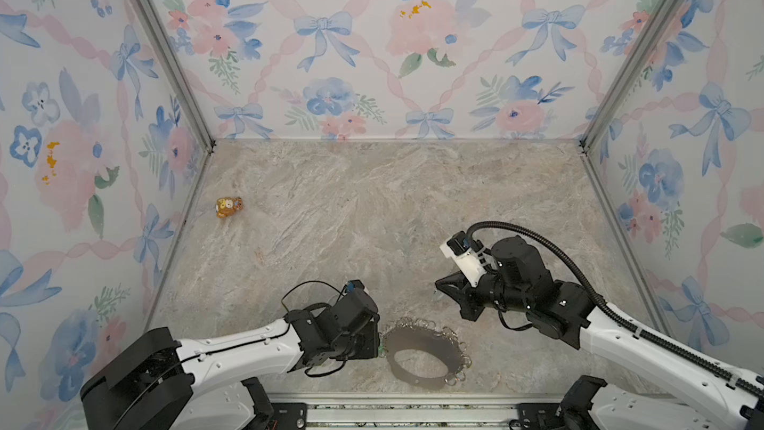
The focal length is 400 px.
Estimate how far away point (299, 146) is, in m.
1.22
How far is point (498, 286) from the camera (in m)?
0.67
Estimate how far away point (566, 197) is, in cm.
110.5
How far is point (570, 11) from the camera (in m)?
0.95
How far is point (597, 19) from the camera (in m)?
0.96
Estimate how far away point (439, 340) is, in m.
0.86
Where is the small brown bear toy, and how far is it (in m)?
(225, 207), 1.040 m
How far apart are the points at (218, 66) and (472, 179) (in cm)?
76.7
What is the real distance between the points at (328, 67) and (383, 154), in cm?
30.1
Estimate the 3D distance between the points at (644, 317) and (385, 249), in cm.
60.6
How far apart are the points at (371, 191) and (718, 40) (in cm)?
83.1
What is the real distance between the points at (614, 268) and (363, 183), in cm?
67.3
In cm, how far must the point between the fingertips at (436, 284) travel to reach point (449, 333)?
15.5
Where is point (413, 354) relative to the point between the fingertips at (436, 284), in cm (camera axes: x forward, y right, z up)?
5.7, -4.0, -16.2
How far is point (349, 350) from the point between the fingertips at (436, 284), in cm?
20.6
